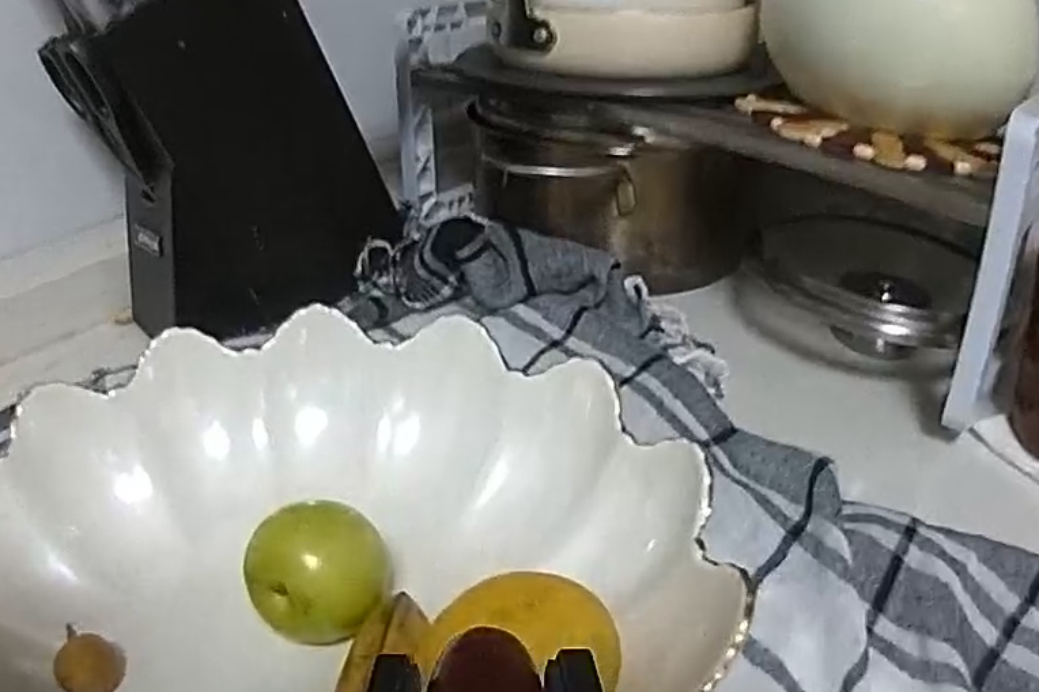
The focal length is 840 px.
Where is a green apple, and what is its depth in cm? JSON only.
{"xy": [318, 562], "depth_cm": 26.3}
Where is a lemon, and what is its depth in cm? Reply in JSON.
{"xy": [546, 611], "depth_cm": 22.5}
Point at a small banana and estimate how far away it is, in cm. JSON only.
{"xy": [395, 628], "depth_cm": 25.6}
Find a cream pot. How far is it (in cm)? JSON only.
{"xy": [900, 15], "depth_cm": 32.3}
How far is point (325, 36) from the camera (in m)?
0.503
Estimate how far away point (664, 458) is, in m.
0.273
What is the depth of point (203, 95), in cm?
39.0
